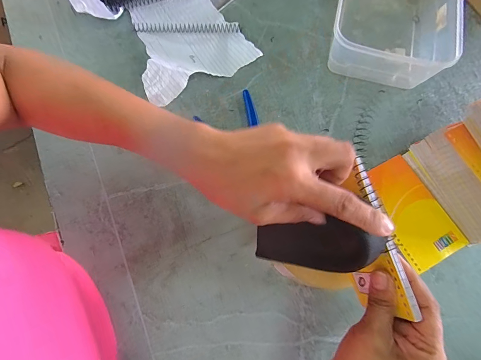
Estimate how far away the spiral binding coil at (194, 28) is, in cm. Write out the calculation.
Edges: (134, 28), (240, 28)
Physical size ~ 16.3 cm
Apparent size = 240 - 134 = 106 px
Focal length ~ 290 px
Distance = focal length * physical size / apparent size = 290 * 16.3 / 106 = 44.6 cm
